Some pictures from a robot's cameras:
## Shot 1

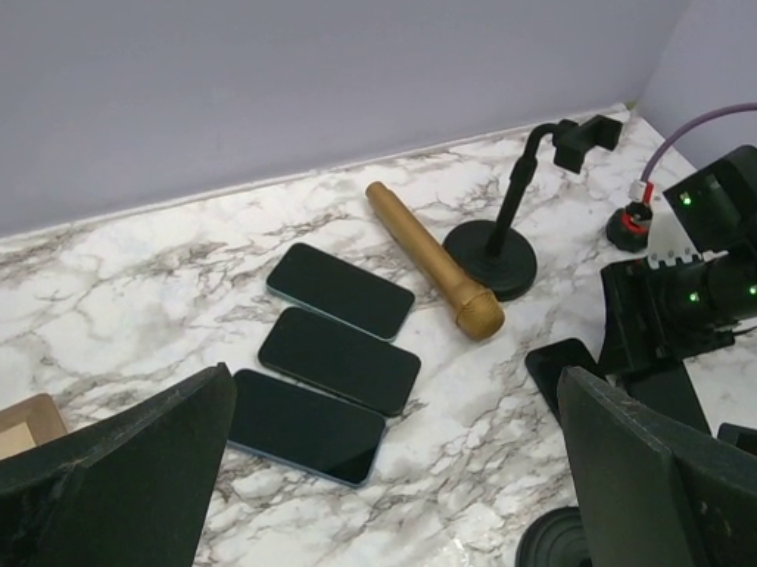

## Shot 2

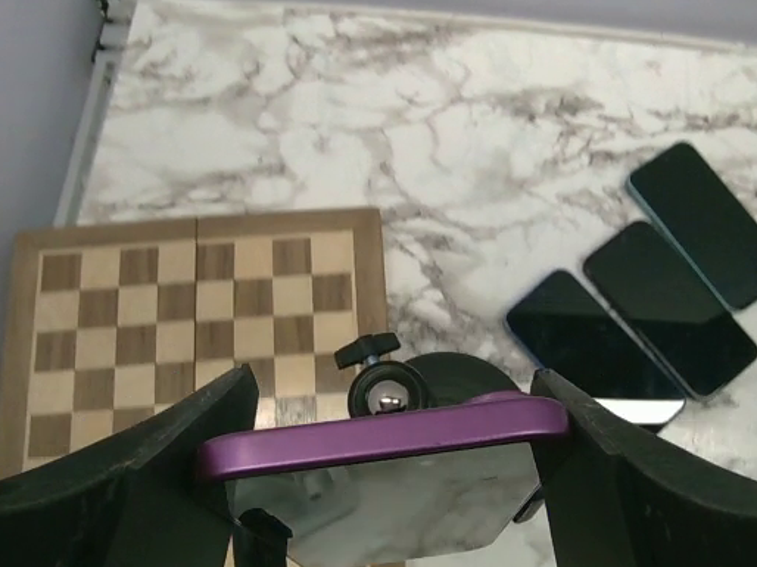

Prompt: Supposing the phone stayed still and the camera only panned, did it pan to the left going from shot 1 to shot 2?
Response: yes

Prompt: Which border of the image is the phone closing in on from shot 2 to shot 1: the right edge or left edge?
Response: left edge

